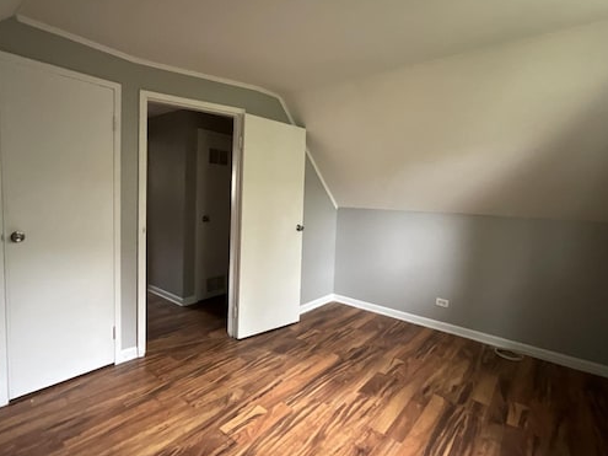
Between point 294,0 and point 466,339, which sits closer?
point 294,0

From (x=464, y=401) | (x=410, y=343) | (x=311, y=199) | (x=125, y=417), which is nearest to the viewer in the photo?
(x=125, y=417)

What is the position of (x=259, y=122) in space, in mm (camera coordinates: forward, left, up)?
(2915, 398, 932)

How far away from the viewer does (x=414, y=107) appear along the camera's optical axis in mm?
2582

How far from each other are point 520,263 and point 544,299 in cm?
33

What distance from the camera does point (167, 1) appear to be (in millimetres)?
1592

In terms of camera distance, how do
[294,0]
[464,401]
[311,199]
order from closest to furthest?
1. [294,0]
2. [464,401]
3. [311,199]

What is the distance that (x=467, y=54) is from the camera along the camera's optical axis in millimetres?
2134

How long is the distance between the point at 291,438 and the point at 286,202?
1.96 meters

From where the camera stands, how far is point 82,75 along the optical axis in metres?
2.04

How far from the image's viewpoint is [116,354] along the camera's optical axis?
2.42m

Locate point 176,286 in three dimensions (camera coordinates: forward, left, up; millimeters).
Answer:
(3815, 1485, -677)

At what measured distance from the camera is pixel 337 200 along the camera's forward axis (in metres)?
4.02

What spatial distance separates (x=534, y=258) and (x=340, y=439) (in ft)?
7.42

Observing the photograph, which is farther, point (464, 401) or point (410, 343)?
point (410, 343)

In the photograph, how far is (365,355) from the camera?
2.83 metres

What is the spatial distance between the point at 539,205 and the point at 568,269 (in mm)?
561

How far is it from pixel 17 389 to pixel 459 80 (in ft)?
11.2

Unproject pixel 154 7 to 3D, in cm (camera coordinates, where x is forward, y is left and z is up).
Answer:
(165, 77, 112)

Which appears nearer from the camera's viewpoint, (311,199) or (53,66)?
(53,66)

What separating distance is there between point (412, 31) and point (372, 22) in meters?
0.25

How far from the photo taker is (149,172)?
4076 millimetres

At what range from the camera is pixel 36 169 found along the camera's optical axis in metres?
1.92
